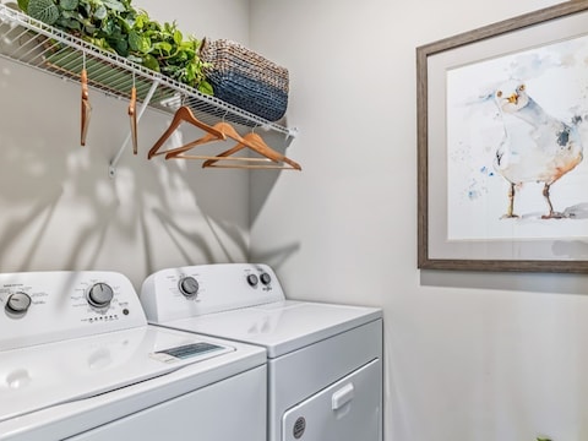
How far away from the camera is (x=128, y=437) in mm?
635

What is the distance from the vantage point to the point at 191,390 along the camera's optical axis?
0.74 meters

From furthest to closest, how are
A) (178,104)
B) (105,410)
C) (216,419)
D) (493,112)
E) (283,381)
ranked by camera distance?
(178,104), (493,112), (283,381), (216,419), (105,410)

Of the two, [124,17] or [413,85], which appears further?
[413,85]

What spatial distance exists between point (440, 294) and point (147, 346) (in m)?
0.93

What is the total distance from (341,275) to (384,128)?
592 millimetres

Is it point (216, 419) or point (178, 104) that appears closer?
point (216, 419)

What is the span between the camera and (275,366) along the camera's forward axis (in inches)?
36.1

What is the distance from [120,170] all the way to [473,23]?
4.24 ft

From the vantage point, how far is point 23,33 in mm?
1078

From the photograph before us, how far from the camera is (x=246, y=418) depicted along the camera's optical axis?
0.84m

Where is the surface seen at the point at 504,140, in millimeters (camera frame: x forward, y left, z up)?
(1198, -661, 252)

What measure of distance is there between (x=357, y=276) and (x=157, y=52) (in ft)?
3.37

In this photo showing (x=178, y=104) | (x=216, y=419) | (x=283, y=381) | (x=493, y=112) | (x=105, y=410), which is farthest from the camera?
(x=178, y=104)

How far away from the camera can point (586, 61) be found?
1.08 metres

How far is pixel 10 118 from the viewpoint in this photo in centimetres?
111

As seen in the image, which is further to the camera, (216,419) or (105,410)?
(216,419)

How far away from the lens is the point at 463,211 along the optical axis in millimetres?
1261

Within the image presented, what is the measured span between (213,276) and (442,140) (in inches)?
37.2

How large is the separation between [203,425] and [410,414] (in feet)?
2.93

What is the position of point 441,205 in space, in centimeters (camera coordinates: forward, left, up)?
(130, -50, 5)

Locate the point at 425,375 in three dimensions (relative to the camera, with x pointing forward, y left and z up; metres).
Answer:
(1.33, -0.46, -0.54)

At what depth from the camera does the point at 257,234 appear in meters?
1.82
